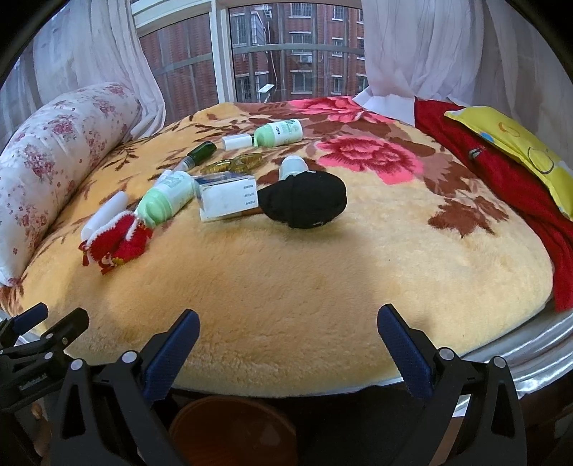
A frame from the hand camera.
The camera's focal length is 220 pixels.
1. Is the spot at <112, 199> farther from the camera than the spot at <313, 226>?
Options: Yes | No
Yes
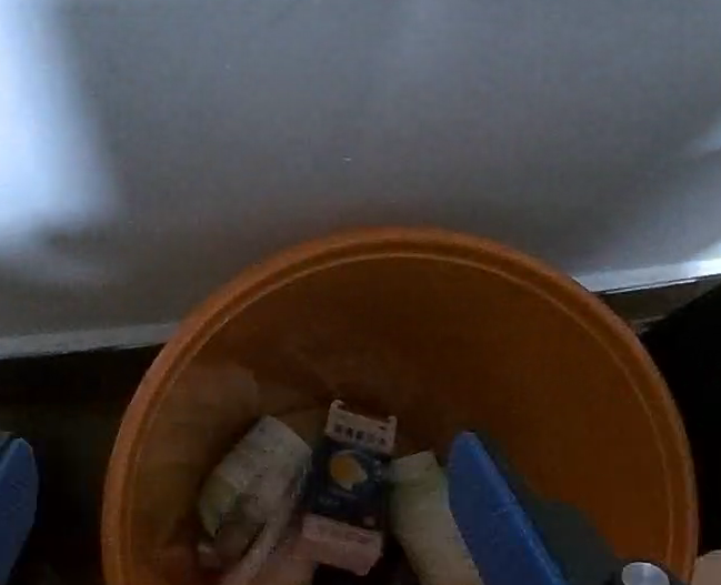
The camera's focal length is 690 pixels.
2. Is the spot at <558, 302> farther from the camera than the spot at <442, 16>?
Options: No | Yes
Yes
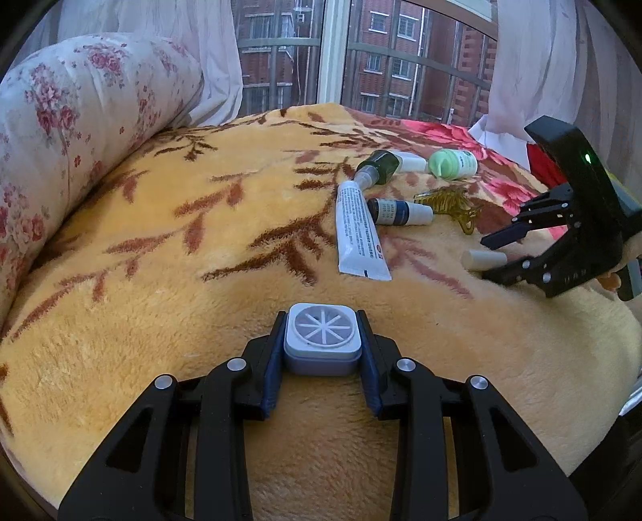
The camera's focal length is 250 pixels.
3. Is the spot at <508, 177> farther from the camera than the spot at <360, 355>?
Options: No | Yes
Yes
